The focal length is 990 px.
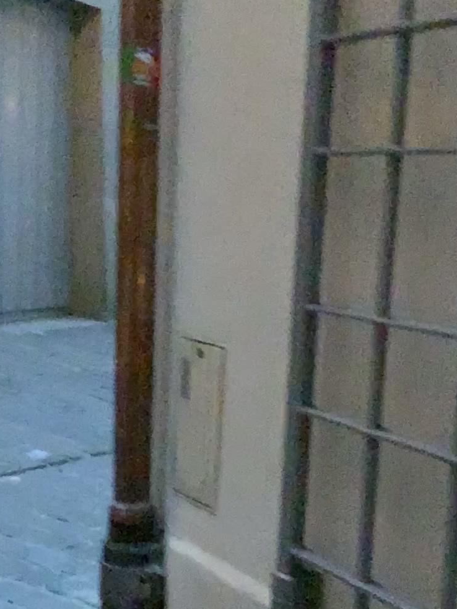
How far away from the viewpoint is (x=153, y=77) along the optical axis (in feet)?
5.71

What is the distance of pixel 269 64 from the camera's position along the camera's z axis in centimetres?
158

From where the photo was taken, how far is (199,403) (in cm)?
178

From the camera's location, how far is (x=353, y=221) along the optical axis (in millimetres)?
1385

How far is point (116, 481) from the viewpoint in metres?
1.82

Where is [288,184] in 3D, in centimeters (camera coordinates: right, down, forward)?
(9, -19, 155)

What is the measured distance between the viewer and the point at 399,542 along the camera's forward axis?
1.36m

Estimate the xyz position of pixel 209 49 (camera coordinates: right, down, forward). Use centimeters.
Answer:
(-3, -44, 173)

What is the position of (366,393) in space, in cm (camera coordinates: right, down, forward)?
(19, 12, 137)

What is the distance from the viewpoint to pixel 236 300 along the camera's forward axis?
5.49ft

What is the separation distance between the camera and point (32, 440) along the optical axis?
13.4ft

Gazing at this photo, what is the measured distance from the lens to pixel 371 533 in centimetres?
140
